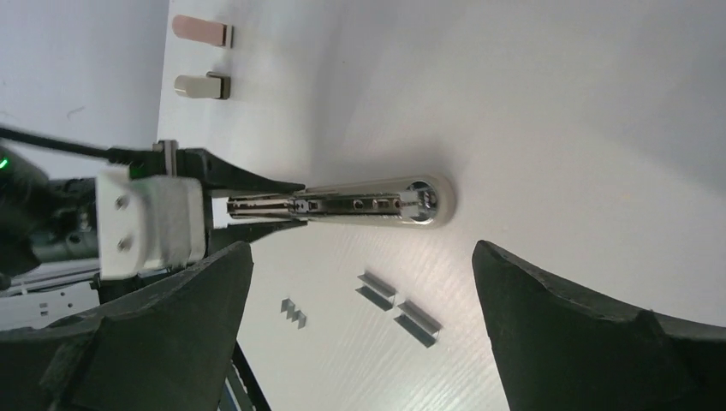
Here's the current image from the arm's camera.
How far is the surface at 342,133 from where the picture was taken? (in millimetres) 303 millimetres.
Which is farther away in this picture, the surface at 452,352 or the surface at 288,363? The surface at 288,363.
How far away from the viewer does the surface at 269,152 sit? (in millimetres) 392 millimetres.
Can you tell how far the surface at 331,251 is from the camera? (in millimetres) 330 millimetres.
